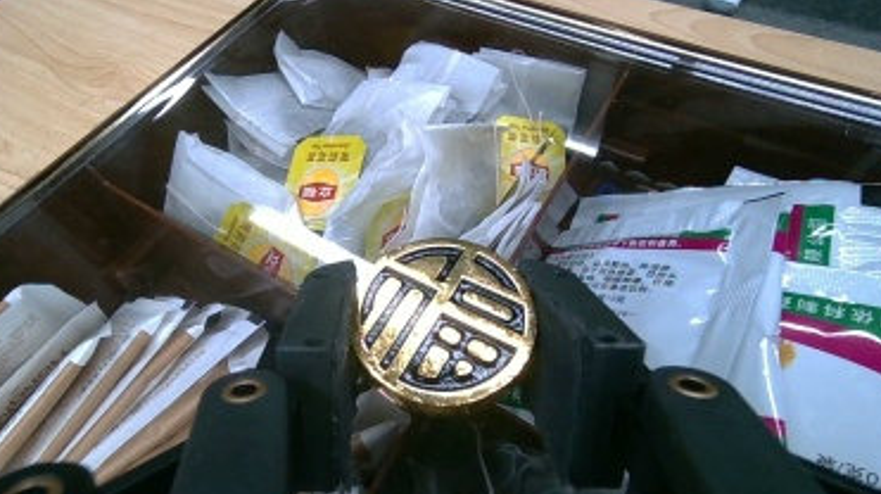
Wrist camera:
the gold coin at 445,314 width estimate: 29 millimetres.
